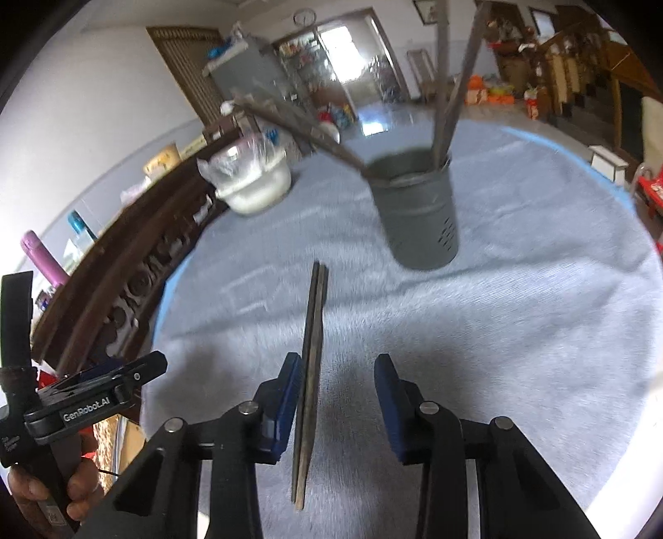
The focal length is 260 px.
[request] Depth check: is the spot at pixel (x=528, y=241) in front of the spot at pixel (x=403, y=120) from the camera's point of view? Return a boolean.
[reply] true
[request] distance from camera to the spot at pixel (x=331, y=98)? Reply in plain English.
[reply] The picture puts the spot at pixel (x=331, y=98) at a depth of 134.1 inches.
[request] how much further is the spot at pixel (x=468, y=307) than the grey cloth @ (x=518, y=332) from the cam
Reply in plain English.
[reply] The distance from the camera to the spot at pixel (x=468, y=307) exceeds that to the grey cloth @ (x=518, y=332) by 1.3 inches.
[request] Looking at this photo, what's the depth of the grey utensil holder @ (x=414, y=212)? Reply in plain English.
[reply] The distance from the camera to the grey utensil holder @ (x=414, y=212) is 7.5 inches.
